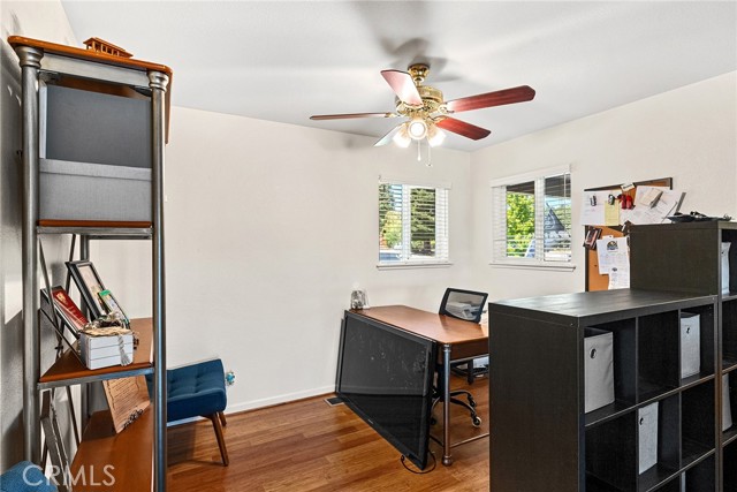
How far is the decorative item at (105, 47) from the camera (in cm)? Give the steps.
Opposite edges: (83, 41), (133, 56)
Real span: about 17.0 cm
Span in the image = sqrt((133 - 83)^2 + (56 - 41)^2) = 52 px
Focal length: about 370 px
Distance from the camera = focal length * real span / span in the image = 370 * 17.0 / 52 = 121.0 cm
